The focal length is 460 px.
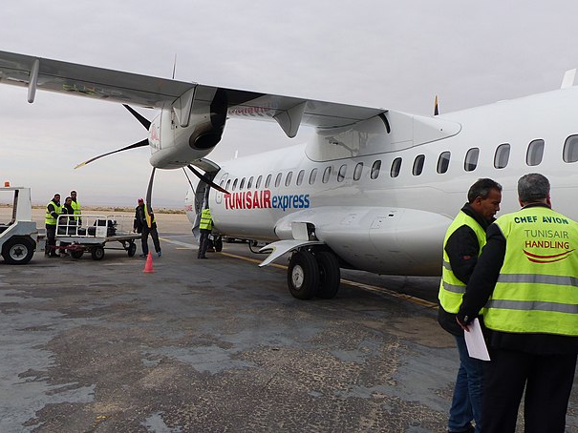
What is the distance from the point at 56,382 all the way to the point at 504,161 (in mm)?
5909

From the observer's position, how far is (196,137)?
8.46m

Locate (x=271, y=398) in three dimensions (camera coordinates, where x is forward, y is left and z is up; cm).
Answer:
(400, 15, -158)

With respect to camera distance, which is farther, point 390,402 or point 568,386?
point 390,402

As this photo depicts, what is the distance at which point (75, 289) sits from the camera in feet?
29.3

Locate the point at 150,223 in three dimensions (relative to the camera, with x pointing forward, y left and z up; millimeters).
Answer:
(14963, 4476, -231)

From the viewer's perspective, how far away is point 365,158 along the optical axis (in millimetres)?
8673

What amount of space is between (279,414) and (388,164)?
213 inches

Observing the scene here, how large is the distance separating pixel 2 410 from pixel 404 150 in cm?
657

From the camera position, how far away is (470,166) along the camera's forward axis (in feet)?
21.8

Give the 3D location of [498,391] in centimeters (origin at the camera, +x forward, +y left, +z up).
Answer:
(261, -120, -101)

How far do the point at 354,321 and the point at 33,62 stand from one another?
5.98 meters

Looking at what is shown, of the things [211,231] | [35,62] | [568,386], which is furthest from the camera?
[211,231]

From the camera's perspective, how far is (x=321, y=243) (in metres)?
8.70

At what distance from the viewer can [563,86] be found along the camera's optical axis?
678cm

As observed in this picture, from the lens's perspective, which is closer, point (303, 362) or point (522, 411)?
point (522, 411)

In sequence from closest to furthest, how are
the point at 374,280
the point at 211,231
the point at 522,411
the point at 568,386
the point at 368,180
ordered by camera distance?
1. the point at 568,386
2. the point at 522,411
3. the point at 368,180
4. the point at 374,280
5. the point at 211,231

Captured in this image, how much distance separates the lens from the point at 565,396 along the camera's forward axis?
8.28 feet

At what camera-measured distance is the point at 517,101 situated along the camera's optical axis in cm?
664

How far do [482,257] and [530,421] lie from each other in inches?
38.0

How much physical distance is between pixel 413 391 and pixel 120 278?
8042 mm

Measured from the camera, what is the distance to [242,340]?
18.9 ft

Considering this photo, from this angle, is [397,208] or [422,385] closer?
[422,385]
